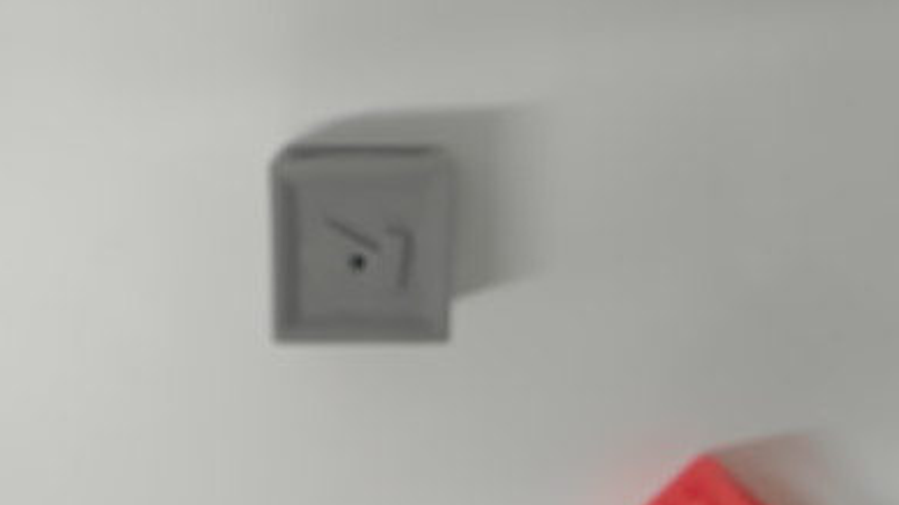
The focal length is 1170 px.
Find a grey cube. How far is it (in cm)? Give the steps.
Location: (360, 211)
Opposite edges: (274, 243), (448, 243)
Size in the image = 448 - 274 = 174 px
True size ~ 5.2 cm
Distance from the camera = focal length * true size / size in the image = 1170 * 5.2 / 174 = 35.0 cm
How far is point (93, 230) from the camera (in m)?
0.402
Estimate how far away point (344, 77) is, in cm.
38.6
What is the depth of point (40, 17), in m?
0.382
